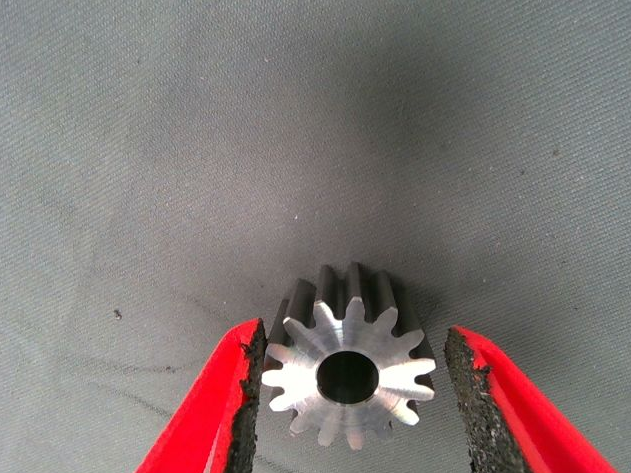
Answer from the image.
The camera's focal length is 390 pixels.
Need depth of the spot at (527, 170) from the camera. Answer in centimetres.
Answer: 10.0 centimetres
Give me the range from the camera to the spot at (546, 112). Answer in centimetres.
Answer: 9.6 centimetres
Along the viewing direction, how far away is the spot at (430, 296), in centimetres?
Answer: 11.2 centimetres
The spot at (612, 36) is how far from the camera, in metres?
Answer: 0.091 metres
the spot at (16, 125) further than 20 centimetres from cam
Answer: no
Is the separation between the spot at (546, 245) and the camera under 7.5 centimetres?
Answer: no
